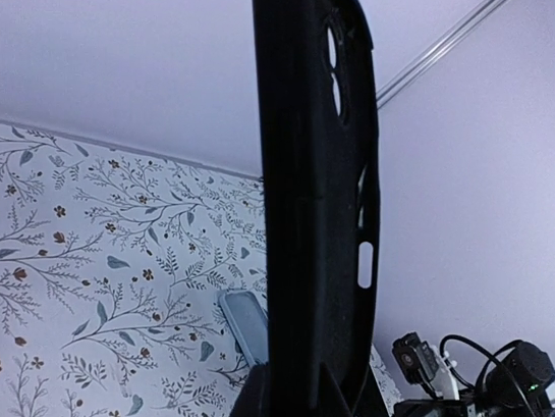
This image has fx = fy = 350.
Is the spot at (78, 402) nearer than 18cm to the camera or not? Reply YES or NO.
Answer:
NO
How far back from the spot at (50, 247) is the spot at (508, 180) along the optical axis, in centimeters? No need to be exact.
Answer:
29
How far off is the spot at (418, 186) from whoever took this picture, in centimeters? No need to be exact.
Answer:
76
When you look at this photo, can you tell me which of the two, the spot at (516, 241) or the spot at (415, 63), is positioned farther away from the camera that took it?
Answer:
spot at (415, 63)
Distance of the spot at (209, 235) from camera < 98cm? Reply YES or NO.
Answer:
YES
